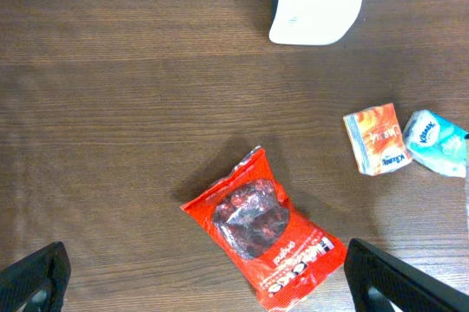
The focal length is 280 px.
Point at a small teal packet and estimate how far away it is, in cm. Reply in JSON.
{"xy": [432, 137], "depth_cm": 33.0}
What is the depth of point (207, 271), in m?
0.332
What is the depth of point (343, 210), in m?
0.345
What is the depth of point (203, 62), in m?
0.353
